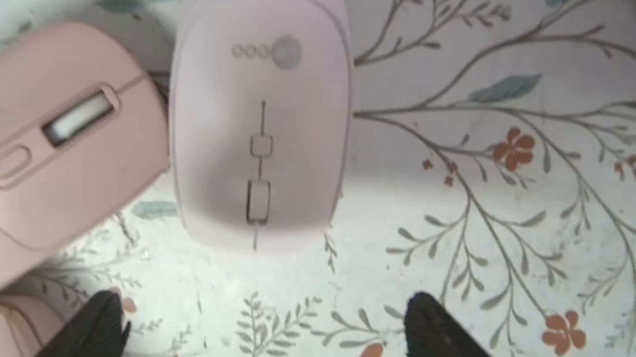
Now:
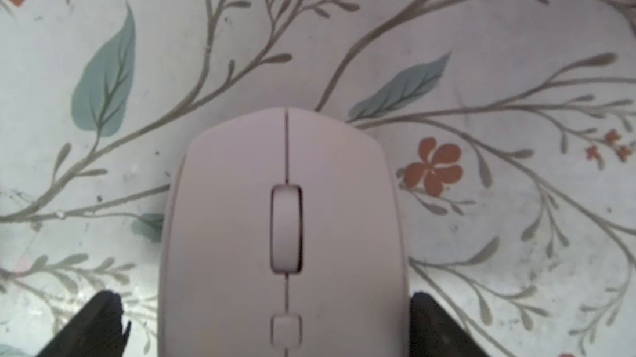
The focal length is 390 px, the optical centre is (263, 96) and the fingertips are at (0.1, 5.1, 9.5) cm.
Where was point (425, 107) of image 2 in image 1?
[519, 105]
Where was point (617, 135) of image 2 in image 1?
out of view
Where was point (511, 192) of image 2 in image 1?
[561, 181]
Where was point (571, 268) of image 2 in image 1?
[588, 247]
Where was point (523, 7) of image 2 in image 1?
[595, 55]
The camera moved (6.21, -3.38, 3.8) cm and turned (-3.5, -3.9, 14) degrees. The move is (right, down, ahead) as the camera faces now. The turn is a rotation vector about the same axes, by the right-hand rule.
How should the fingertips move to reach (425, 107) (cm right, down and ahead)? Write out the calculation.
Same point in image 1: (519, 105)
Lens distortion: small
Without the rotation = (519, 105) rotated by (3.5, 3.9, -14) degrees = (551, 12)
Disparity in x = 551 - 425 = 126 px
Pixels from centre = 551 - 263 = 288 px
Depth = (focal length × move right - pixels from centre × move ahead) / disparity = (390 × 6.21 - 288 × 3.8) / 126 = (2421.9 - 1094.4) / 126 = 1327.5 / 126 = 10.5 cm
Right of the camera = (x - centre x) × depth / focal length = (425 - 263) × 10.5 / 390 = 4.4 cm
Down from the camera = (y - centre y) × depth / focal length = (107 - 96) × 10.5 / 390 = 0.3 cm
From the fingertips = (right, down, depth) - fingertips = (4.4, 0.3, 10.5) - (0.1, 5.1, 9.5) = (4.3, -4.8, 1.0) cm
Between the fingers? no
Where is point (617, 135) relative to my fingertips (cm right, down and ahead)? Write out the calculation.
Same point in image 1: out of view, so can't triangulate
Depth by eye ≈ 10.7 cm
Right of the camera = (x - centre x) × depth / focal length = (617 - 263) × 10.7 / 390 = 9.7 cm
Down from the camera = (y - centre y) × depth / focal length = (135 - 96) × 10.7 / 390 = 1.1 cm
From the fingertips = (right, down, depth) - fingertips = (9.7, 1.1, 10.7) - (0.1, 5.1, 9.5) = (9.6, -4.0, 1.2) cm
Between the fingers? no
